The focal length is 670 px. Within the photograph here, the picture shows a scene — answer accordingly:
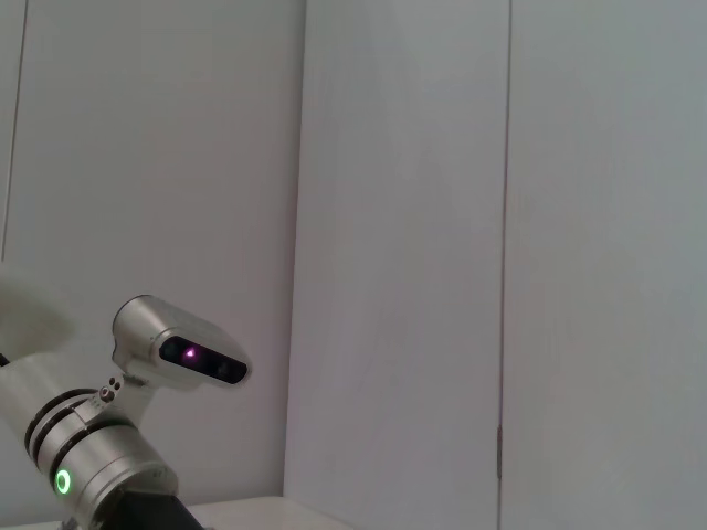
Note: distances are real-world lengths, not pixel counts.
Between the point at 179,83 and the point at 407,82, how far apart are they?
11.37 inches

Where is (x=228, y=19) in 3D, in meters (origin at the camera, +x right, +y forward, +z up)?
(-0.175, 0.889, 0.327)

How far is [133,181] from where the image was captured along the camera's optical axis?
2.659ft

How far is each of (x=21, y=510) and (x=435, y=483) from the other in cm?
44.1

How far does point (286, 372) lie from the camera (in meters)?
0.92

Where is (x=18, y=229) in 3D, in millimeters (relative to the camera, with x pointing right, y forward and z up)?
(-373, 736, 41)

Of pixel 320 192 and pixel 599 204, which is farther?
pixel 320 192

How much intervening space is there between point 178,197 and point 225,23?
0.24 metres

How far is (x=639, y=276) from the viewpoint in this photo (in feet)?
1.79

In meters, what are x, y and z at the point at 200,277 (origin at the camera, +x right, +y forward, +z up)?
(-0.205, 0.855, -0.014)

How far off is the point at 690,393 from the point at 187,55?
27.03 inches

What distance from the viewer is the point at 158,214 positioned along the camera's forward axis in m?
0.83

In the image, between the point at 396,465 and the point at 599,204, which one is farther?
the point at 396,465

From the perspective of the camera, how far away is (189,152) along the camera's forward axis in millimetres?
853

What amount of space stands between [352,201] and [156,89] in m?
0.28

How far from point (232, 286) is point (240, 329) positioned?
58 mm

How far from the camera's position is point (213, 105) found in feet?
2.87

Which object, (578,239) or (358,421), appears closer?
(578,239)

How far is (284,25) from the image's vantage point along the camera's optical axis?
3.093 ft

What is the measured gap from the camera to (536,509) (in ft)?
1.97

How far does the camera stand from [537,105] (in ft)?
2.10
